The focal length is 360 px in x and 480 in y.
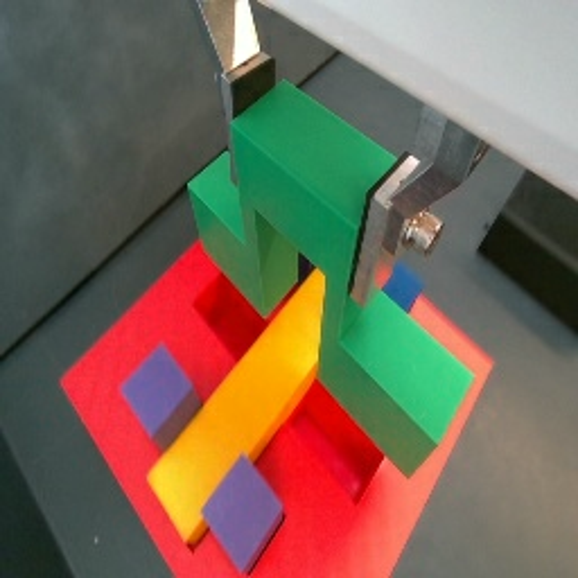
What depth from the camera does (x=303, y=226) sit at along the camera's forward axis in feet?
0.45

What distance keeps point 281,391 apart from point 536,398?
24.3cm

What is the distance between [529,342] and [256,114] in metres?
0.32

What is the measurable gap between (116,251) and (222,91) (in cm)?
27.2

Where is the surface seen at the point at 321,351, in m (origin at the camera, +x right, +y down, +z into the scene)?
(0.020, 0.023, 0.183)

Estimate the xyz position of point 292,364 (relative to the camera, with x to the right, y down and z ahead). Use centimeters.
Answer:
(0.7, 3.6, 23.4)

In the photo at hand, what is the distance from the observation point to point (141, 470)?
0.23 meters

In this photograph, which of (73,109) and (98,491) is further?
(73,109)

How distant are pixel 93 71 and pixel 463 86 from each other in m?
0.37

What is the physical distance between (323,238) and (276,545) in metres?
0.16

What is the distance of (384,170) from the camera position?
12.7cm

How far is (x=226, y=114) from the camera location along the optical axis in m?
0.15

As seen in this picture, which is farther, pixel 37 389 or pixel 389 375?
pixel 37 389

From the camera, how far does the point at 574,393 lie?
1.029 feet

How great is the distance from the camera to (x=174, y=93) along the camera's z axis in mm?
378

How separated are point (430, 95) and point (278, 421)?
0.626 ft

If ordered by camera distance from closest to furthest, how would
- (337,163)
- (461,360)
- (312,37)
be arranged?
(337,163) → (461,360) → (312,37)

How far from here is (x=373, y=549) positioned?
21.7 cm

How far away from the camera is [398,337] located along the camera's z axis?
0.538ft

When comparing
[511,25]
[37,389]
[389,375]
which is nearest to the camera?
[511,25]

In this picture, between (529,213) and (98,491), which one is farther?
(529,213)

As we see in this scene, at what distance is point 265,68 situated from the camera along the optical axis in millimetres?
144

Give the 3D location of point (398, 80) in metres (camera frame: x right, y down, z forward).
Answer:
(0.023, -0.032, 0.071)
